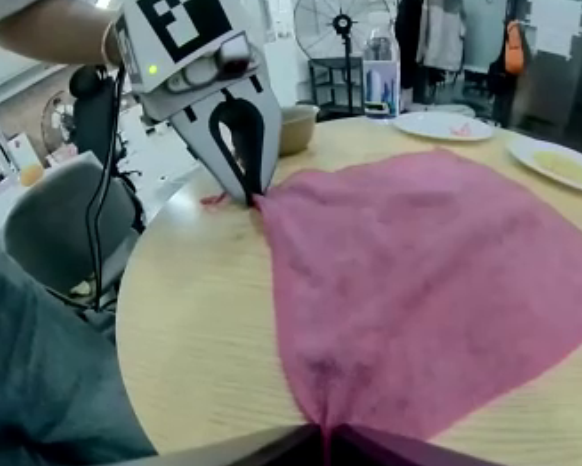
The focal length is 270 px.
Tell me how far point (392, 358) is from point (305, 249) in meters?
0.098

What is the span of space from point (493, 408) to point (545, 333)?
5.9cm

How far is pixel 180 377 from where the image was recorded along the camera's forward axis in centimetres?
13.3

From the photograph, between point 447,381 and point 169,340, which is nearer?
point 447,381

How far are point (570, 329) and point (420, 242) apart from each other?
113 mm

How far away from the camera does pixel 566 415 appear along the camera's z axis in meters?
0.065

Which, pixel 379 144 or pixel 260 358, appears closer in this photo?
pixel 260 358

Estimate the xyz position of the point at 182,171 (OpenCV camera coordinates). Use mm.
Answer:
(-1386, -810, 3441)

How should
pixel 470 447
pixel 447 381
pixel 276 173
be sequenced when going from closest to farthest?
pixel 470 447 < pixel 447 381 < pixel 276 173

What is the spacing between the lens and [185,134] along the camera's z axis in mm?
219

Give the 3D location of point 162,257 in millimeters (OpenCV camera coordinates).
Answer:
(-116, 18, 236)

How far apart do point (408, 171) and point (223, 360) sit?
250mm

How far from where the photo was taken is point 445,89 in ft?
8.787

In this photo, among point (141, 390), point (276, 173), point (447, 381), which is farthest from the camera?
point (276, 173)

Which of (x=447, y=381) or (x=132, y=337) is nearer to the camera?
(x=447, y=381)

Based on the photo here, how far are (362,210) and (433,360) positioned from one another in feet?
0.451

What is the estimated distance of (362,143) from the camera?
14.61 inches

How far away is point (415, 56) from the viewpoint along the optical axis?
2115 mm

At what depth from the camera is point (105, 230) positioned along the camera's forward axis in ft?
2.374

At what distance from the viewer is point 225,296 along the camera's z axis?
178 mm

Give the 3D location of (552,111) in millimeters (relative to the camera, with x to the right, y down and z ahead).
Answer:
(2392, -1340, 1827)

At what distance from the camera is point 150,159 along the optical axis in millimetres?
4308

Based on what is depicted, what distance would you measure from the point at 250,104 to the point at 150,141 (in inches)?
237.36
